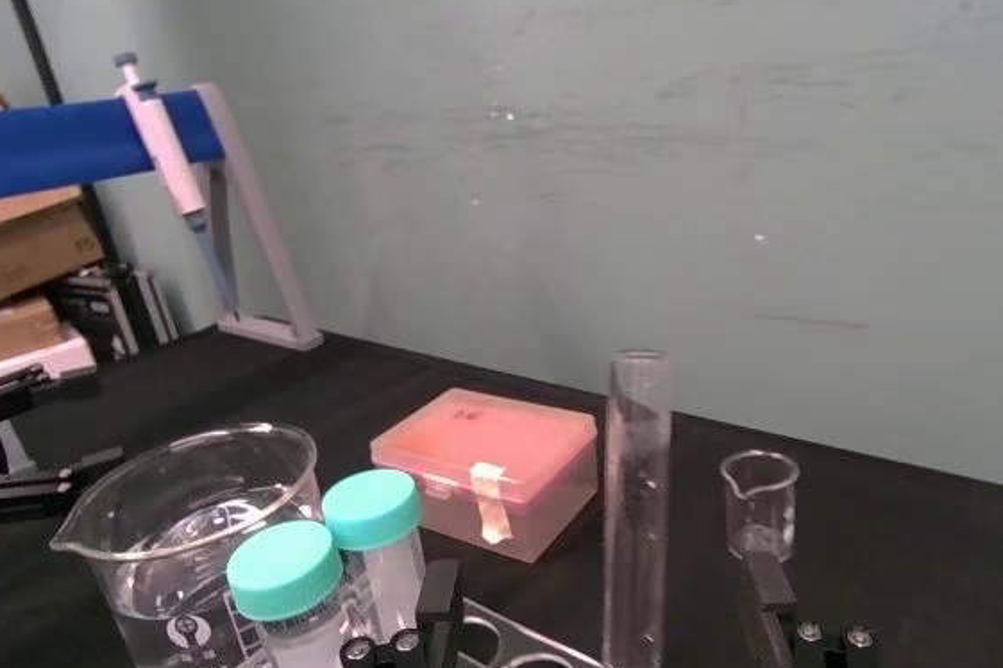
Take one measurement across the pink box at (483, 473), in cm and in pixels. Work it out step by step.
Physical size ~ 9.7 cm
Edges: (470, 544), (498, 397)
Size in pixels = sqrt((498 - 470)**2 + (544 - 397)**2) = 150 px
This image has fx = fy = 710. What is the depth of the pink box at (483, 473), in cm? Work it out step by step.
Depth = focal length * physical size / size in pixels = 710 * 9.7 / 150 = 45.9 cm
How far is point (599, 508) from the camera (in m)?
0.444
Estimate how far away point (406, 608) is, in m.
0.265
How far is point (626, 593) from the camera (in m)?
0.203
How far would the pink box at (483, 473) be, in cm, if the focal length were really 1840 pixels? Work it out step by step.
Depth = focal length * physical size / size in pixels = 1840 * 9.7 / 150 = 119.0 cm
